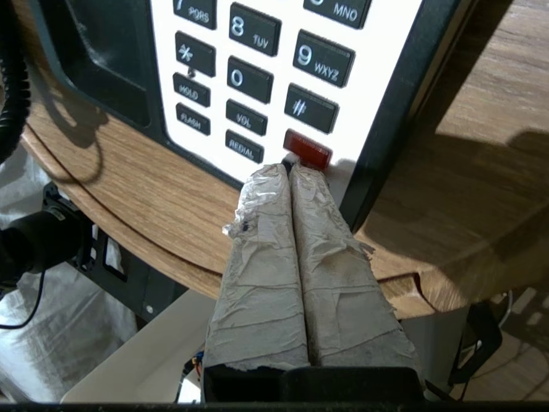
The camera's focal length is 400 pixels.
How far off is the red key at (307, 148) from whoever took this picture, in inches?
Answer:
Around 4.6 in.
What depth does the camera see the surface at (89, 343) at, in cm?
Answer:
106.1 cm from the camera.
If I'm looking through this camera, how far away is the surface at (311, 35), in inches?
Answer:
The camera is 3.8 in from the surface at (311, 35).
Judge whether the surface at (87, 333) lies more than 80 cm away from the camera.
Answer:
Yes
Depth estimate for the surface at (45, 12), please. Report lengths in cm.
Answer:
Close to 15.5 cm.
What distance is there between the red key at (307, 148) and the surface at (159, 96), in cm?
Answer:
About 5.8 cm apart.
